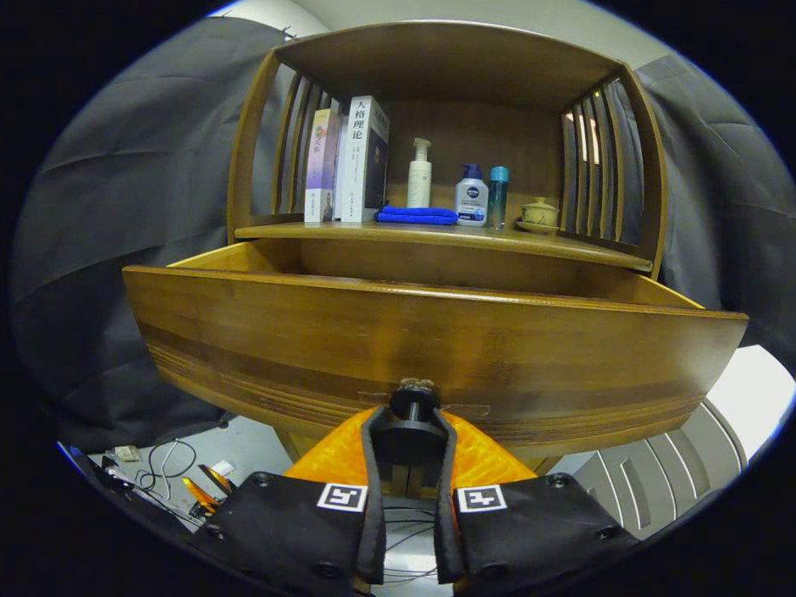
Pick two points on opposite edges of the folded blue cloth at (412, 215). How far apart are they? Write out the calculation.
True size ~ 13.4 cm
Edges: (376, 214), (457, 217)
Apparent size = sqrt((457 - 376)**2 + (217 - 214)**2) = 81 px
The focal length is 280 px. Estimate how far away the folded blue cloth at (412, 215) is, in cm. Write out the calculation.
Distance = focal length * true size / apparent size = 280 * 13.4 / 81 = 46.3 cm
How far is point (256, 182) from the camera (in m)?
0.707
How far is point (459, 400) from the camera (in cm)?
14.4
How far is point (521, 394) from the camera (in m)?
0.140
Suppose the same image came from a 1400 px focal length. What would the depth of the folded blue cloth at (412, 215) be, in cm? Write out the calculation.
Distance = focal length * true size / apparent size = 1400 * 13.4 / 81 = 231.6 cm
